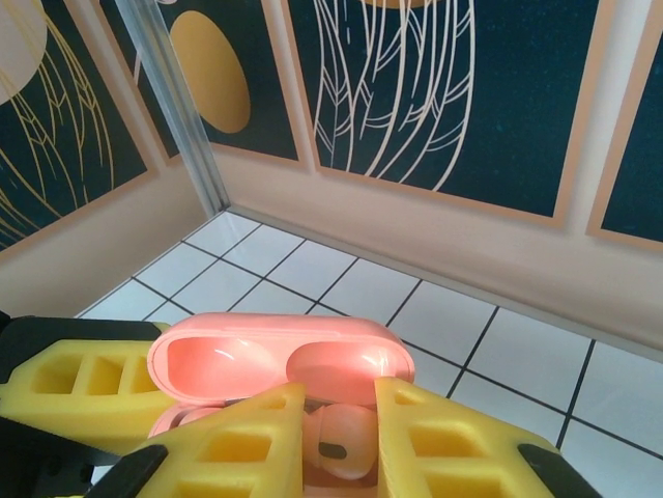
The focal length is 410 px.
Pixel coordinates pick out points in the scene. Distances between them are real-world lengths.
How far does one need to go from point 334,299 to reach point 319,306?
0.070 feet

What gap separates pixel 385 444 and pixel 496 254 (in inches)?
18.18

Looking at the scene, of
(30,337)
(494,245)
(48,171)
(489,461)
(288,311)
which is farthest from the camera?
(48,171)

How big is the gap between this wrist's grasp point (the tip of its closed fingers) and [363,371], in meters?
0.009

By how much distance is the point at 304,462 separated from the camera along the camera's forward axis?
84 mm

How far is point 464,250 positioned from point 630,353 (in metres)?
0.199

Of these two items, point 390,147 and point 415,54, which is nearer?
point 415,54

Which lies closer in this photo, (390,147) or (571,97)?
(571,97)

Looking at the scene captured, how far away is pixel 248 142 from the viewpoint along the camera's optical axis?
65.7 centimetres

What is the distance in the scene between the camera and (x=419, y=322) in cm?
48.3

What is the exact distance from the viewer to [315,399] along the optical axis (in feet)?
0.309

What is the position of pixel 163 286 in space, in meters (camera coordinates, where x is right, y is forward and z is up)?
(-0.253, 0.613, -0.050)

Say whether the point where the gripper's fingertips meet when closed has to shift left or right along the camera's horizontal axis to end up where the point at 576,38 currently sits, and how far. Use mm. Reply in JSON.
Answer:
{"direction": "right", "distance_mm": 189}

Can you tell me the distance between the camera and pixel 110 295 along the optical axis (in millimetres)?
619

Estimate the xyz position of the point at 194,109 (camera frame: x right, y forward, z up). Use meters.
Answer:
(-0.233, 0.691, 0.244)

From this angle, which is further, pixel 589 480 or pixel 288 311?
pixel 288 311

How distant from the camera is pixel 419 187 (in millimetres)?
497

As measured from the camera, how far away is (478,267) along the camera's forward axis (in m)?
0.513

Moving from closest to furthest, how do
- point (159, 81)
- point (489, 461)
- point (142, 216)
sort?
1. point (489, 461)
2. point (159, 81)
3. point (142, 216)

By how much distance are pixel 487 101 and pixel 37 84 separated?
0.567 m

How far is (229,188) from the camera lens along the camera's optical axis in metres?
0.779

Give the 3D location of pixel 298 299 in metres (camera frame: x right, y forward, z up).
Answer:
(-0.043, 0.546, -0.061)

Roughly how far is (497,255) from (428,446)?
453mm

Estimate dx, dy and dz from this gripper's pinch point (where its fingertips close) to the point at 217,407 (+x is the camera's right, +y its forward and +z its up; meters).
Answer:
(-0.029, 0.004, -0.002)

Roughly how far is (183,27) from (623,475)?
2.380 feet

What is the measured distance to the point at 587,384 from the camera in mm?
391

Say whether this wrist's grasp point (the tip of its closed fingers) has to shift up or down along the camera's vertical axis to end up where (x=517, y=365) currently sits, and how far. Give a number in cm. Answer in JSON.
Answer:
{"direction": "down", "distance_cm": 8.1}
